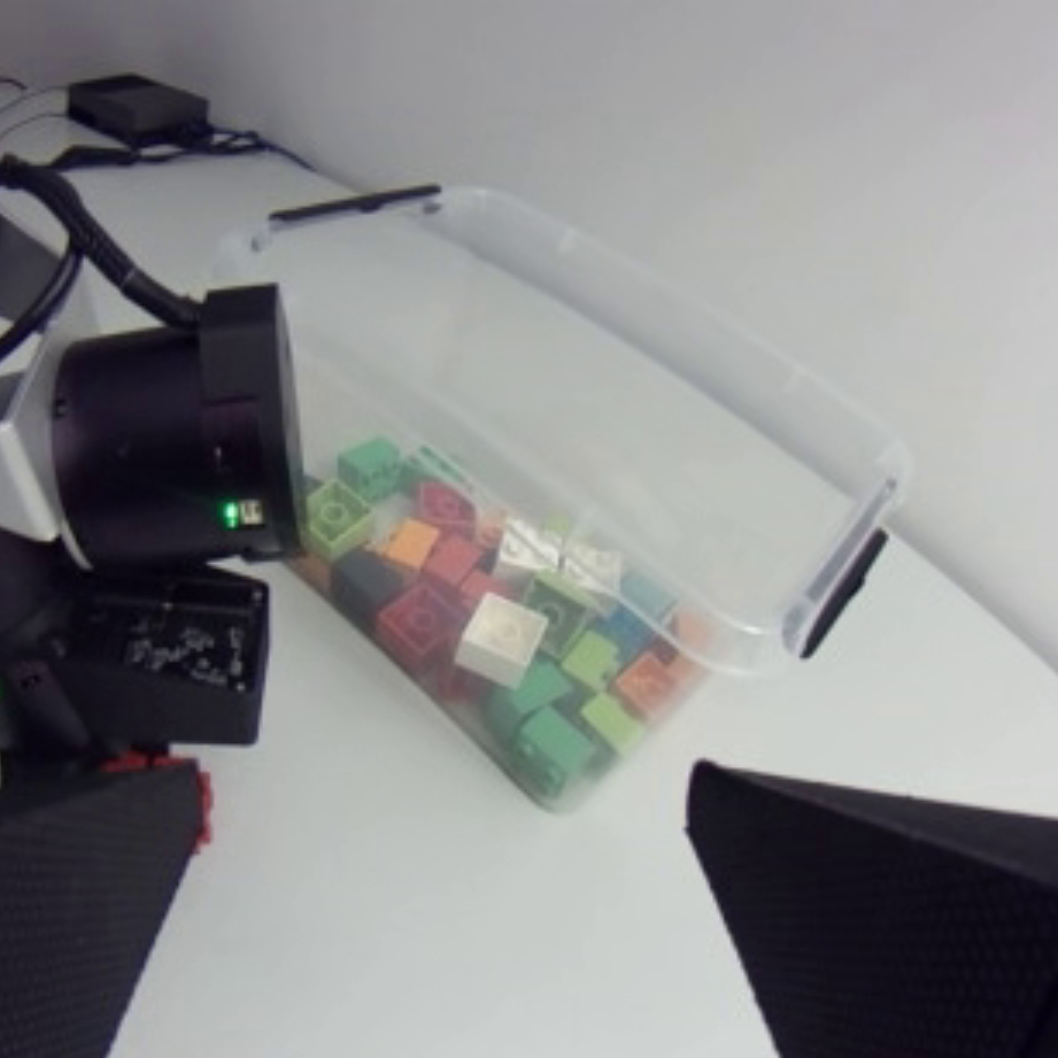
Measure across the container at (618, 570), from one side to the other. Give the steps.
Real size: about 23.1 cm
Opposite edges: (351, 618), (669, 288)
Apparent size = sqrt((669 - 351)^2 + (618 - 288)^2) = 458 px
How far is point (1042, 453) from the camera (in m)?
0.470
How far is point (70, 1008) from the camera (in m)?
0.065
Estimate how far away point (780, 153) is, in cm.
50.9
